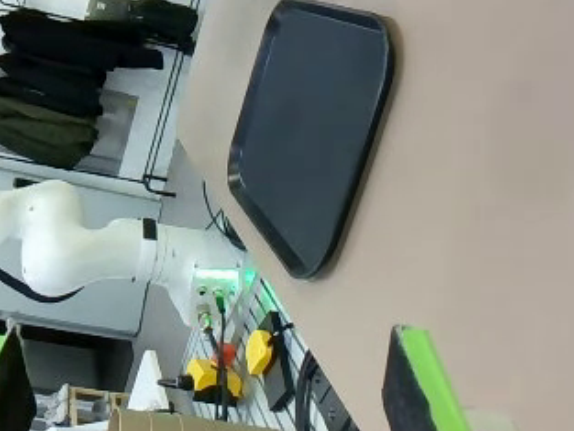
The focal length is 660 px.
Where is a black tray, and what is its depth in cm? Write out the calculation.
Pixel: (320, 85)
Endpoints: (271, 248), (342, 7)
Size in pixels = √((342 - 271)² + (248 - 7)²) = 251 px
Physical size ≈ 26.7 cm
Distance = focal length × physical size / size in pixels = 660 × 26.7 / 251 = 70.2 cm
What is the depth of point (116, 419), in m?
0.87
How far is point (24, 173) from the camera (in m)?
4.56
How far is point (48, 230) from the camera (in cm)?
107.4
